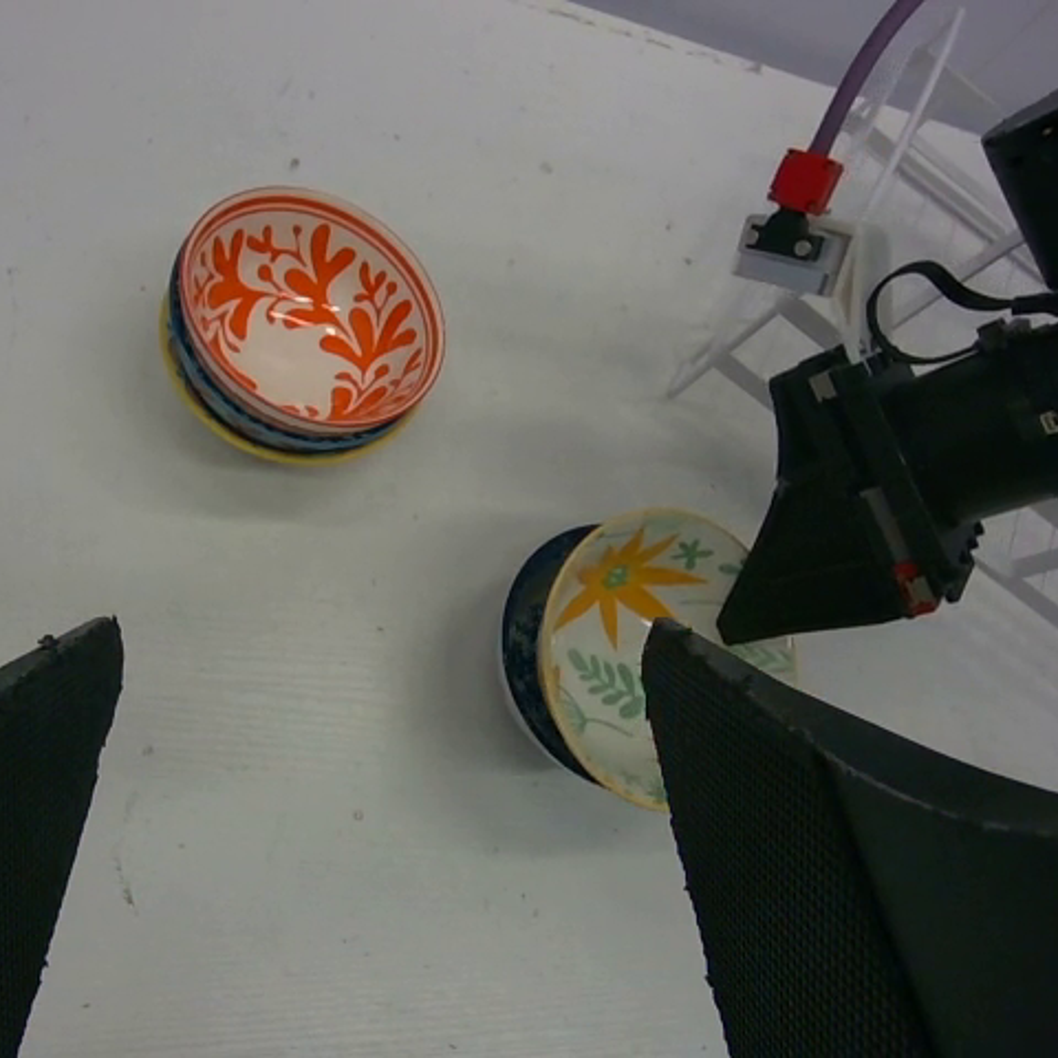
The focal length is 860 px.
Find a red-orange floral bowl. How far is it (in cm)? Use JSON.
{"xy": [314, 320], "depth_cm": 40.4}
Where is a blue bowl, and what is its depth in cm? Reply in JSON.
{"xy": [225, 408], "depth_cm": 34.7}
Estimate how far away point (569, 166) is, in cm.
54.4
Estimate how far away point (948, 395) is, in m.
0.29
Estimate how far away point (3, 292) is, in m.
0.40
